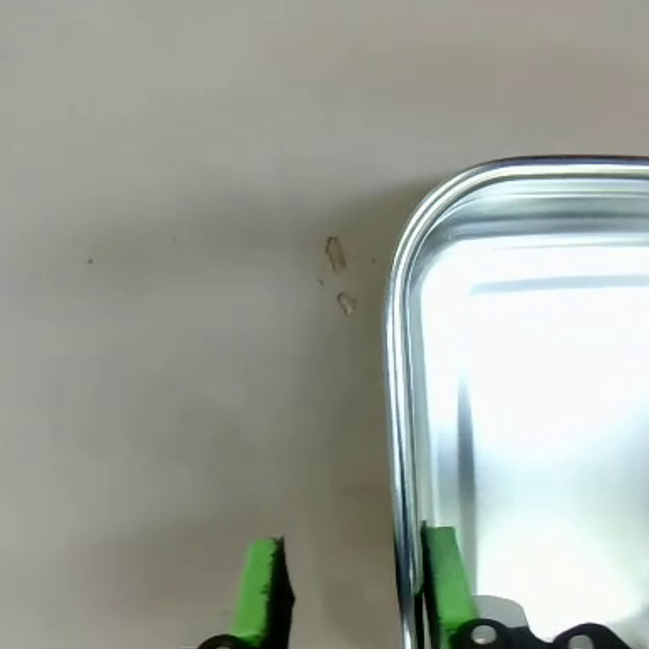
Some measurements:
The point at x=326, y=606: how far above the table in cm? 0.0 centimeters
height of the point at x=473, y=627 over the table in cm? 7.7 centimeters
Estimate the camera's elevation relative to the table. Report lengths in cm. 17.2 centimeters
